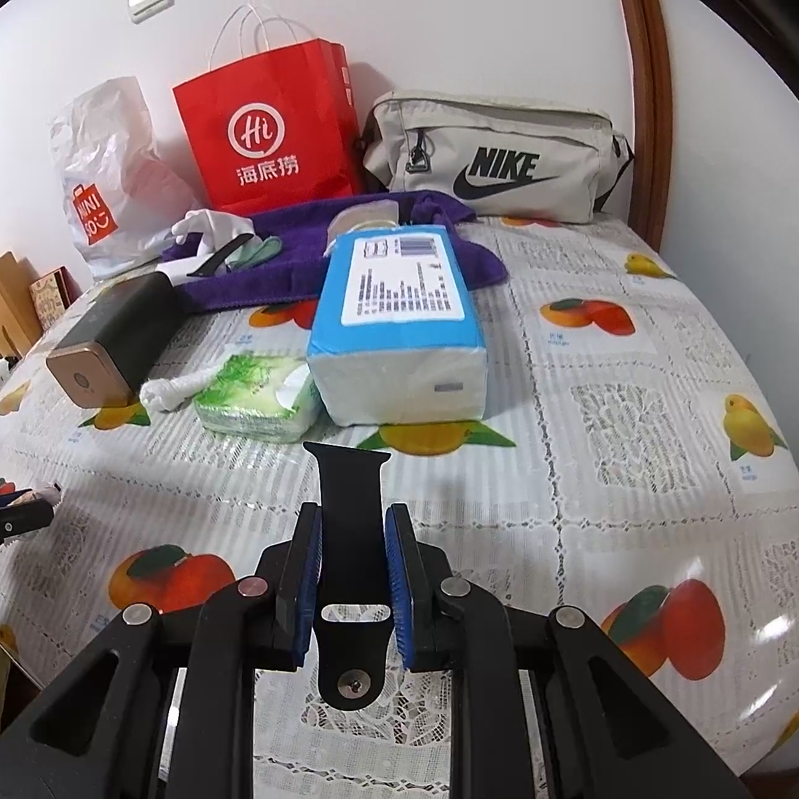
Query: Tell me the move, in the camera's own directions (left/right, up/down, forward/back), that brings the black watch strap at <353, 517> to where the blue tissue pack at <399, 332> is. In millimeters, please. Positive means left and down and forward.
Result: (-22, -73, 64)
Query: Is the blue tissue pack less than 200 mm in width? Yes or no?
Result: Yes
